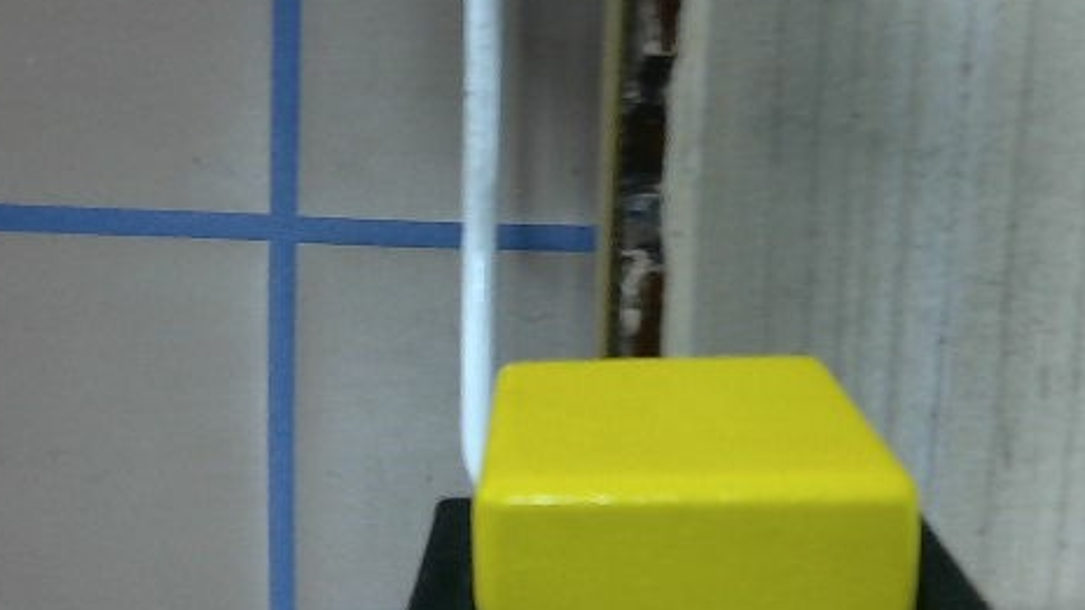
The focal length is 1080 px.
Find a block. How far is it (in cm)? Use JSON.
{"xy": [698, 529], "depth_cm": 11.7}
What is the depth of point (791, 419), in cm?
13.5
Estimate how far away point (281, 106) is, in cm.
38.6
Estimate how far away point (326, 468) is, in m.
0.412
